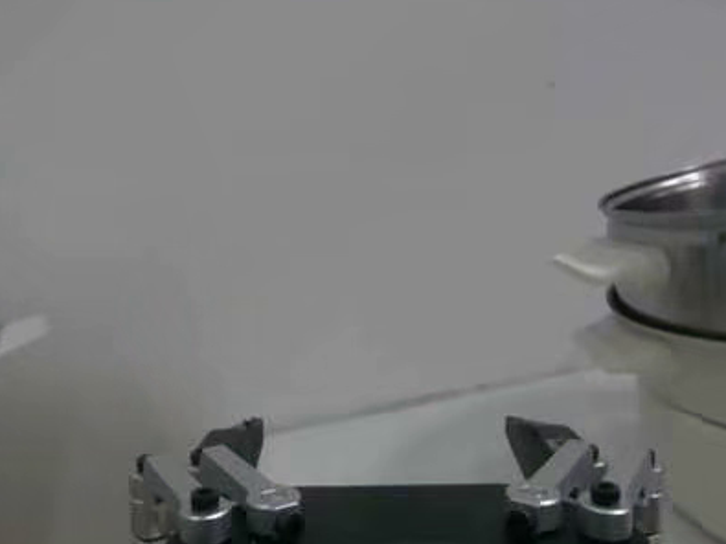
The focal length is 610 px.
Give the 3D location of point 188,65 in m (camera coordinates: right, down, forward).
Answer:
(-0.197, -0.232, 0.680)

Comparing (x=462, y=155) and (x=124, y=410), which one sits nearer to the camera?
(x=462, y=155)

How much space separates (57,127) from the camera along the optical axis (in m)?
0.700

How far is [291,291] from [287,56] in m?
0.265

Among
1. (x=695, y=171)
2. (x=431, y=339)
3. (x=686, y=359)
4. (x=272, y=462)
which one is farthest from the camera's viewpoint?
(x=431, y=339)

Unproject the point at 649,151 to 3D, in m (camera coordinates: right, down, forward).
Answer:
(0.315, -0.132, 0.669)

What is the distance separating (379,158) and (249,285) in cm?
21.3

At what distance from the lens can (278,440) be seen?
27.70 inches

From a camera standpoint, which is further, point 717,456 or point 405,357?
point 405,357

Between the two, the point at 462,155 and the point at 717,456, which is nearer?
the point at 717,456

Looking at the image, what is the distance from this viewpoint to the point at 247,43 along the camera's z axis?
2.204 ft

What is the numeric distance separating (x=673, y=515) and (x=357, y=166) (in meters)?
0.454

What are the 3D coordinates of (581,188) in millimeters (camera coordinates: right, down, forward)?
(244, -93, 679)

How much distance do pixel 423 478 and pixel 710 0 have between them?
57.3cm

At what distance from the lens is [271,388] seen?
739 mm

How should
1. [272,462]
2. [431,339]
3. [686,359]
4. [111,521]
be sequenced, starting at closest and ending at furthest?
[686,359], [272,462], [431,339], [111,521]

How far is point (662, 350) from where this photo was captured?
0.373 metres

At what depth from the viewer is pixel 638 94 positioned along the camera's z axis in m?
0.659

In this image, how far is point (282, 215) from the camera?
0.702m

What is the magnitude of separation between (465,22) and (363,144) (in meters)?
0.169

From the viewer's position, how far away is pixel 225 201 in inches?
27.67

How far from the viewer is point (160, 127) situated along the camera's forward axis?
693mm

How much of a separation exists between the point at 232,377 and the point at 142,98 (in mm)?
344
